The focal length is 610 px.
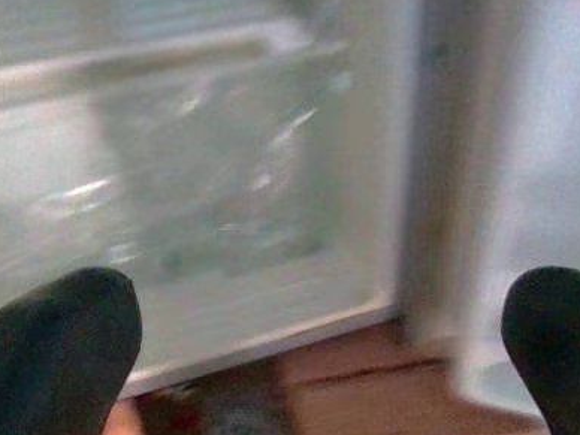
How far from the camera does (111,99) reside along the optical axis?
0.471m

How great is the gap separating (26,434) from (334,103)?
19.26 inches

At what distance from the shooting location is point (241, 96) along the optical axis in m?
0.501

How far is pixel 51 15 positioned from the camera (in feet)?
1.553

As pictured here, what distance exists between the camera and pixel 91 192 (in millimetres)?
521

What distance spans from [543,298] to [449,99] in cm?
33.8

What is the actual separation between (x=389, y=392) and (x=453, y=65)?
308 millimetres

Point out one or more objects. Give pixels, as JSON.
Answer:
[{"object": "wire shelf", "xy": [85, 18]}, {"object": "clear crisper drawer", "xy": [112, 184]}]

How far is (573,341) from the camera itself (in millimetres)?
81

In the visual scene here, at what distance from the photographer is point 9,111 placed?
445 mm

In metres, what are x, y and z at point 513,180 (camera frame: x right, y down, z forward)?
(0.121, -0.020, 0.332)

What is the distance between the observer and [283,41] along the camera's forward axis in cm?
47.1

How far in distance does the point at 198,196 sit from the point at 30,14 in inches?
7.70

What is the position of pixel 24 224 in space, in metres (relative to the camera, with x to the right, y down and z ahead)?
(-0.229, 0.007, 0.526)

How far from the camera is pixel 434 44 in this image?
0.403 metres

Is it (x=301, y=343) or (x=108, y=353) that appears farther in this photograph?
(x=301, y=343)

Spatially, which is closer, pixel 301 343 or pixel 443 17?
pixel 443 17

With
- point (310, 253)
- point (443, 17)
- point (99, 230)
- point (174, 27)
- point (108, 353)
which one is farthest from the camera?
point (310, 253)
